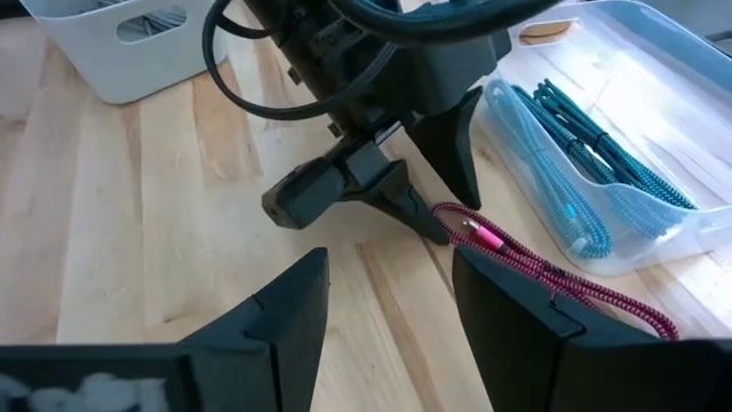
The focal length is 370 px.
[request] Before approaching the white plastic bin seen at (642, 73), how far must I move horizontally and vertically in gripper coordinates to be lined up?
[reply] 0.272 metres to the right, 0.049 metres up
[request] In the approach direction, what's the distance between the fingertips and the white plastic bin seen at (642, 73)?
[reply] around 0.305 metres
